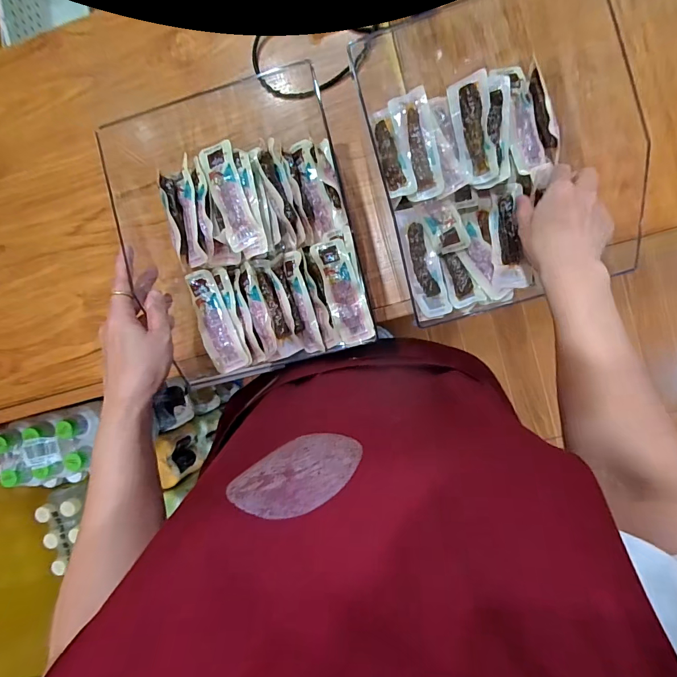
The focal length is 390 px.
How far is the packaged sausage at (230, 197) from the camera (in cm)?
42.0
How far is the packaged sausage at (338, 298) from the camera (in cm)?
45.0
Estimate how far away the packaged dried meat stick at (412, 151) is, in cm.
41.9
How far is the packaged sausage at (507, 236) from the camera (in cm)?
43.5
